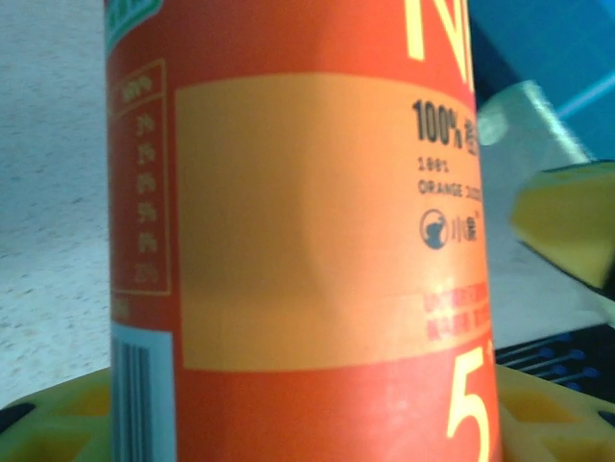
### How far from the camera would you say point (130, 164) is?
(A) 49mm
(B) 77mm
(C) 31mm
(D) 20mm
(A) 49mm

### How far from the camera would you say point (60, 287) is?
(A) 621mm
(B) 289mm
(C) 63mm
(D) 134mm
(B) 289mm

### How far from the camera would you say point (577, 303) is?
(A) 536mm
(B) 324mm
(B) 324mm

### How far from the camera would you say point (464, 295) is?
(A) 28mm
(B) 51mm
(B) 51mm

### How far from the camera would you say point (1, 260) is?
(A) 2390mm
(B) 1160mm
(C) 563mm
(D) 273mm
(D) 273mm

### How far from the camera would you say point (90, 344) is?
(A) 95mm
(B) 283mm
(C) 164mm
(B) 283mm

